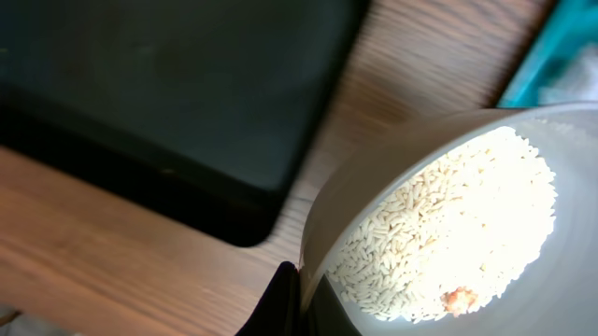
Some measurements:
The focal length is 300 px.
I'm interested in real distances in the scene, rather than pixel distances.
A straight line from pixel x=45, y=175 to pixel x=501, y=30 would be 35 centimetres long.
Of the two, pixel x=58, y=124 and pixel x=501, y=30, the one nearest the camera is pixel x=501, y=30.
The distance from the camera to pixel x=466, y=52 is 18 centimetres.
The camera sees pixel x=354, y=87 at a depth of 20 centimetres.
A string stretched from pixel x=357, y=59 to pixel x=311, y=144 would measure 6 centimetres.
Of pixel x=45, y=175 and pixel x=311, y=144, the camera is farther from pixel x=45, y=175.
